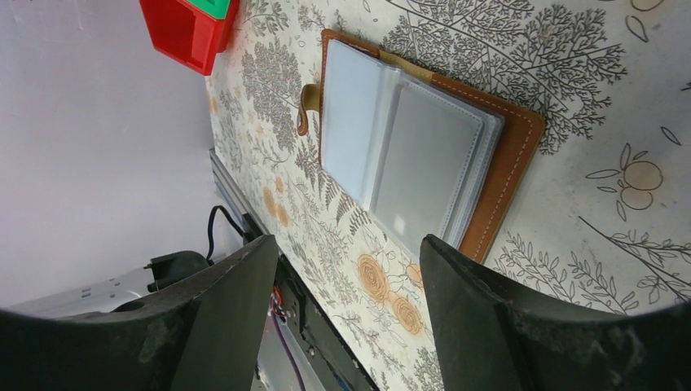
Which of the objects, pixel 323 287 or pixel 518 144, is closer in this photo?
pixel 518 144

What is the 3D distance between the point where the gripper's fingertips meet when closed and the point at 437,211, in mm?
55

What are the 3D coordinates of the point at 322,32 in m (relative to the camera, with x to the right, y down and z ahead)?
(-0.018, -0.113, 0.236)

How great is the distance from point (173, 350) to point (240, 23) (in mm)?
383

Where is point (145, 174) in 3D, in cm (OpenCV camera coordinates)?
(-36.9, -4.5, 63.5)

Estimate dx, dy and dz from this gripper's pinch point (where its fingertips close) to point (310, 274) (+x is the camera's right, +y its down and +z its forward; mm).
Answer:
(-42, 65, 240)

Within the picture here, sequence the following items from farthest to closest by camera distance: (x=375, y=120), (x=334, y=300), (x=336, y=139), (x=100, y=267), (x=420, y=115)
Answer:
(x=100, y=267)
(x=334, y=300)
(x=336, y=139)
(x=375, y=120)
(x=420, y=115)

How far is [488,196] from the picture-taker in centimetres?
15.5

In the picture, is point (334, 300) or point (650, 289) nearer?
point (650, 289)

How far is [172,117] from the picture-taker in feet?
1.992

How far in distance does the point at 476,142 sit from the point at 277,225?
1.089ft

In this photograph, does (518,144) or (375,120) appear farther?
(375,120)

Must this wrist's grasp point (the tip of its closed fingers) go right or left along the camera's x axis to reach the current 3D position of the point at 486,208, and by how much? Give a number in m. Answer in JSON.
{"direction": "right", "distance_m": 0.062}

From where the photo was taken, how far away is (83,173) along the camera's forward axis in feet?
1.888

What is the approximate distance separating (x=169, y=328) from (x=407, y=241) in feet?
0.514

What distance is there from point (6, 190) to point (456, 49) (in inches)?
26.84

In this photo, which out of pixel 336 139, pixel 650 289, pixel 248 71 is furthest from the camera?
pixel 248 71

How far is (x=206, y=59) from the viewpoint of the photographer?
1.327 ft

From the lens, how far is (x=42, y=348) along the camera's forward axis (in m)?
0.041

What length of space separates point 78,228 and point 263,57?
51.7 centimetres

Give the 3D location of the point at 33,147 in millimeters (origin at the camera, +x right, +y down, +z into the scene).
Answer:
(-471, -78, 519)

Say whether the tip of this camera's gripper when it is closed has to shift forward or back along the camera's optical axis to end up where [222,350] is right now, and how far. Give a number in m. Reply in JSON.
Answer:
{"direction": "back", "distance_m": 0.061}

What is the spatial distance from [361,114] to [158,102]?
504 millimetres

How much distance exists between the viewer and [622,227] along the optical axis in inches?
4.72

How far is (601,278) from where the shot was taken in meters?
0.130

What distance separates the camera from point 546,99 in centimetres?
13.0

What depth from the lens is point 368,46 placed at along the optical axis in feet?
0.663
